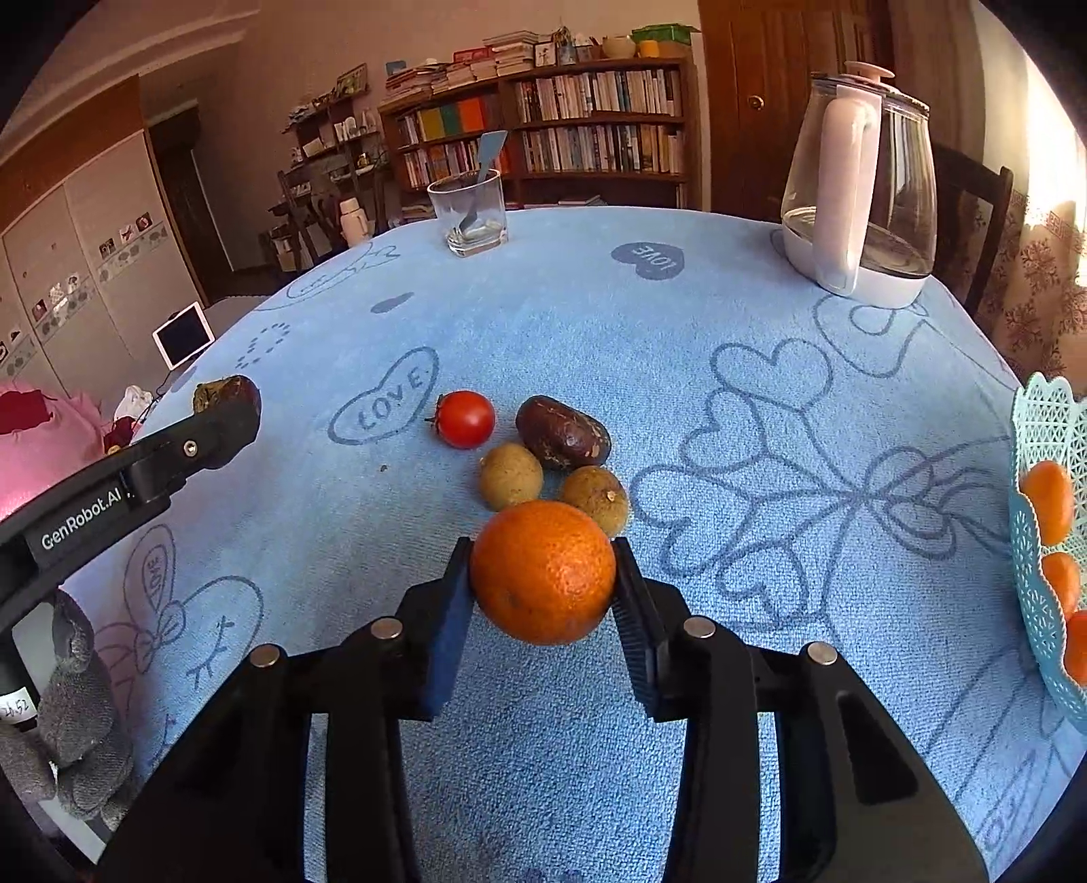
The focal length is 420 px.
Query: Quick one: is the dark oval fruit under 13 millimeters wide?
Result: no
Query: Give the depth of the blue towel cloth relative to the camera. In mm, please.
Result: The camera is 247 millimeters from the blue towel cloth.
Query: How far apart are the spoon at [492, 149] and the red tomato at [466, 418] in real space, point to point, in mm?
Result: The distance is about 258 millimeters.
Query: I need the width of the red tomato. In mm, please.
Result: About 28 millimeters across.
